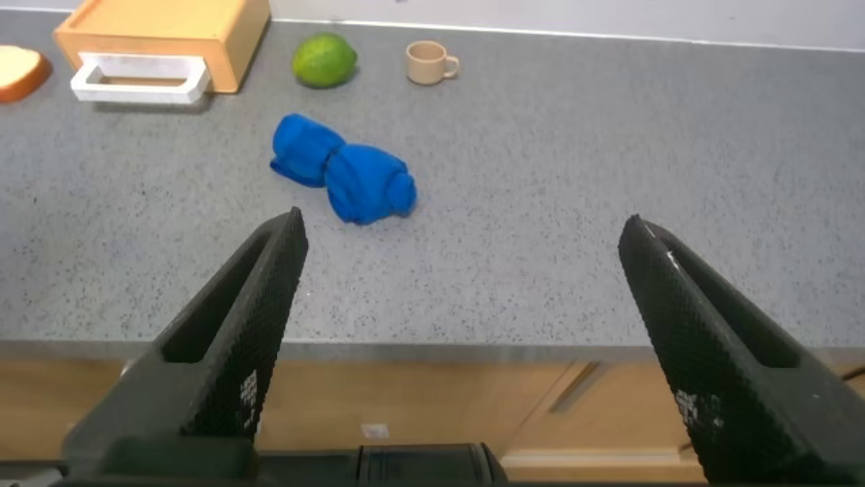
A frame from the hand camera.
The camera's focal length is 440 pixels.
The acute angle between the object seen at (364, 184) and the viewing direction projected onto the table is 59°.
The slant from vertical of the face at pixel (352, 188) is 40°.
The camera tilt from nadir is 37°.
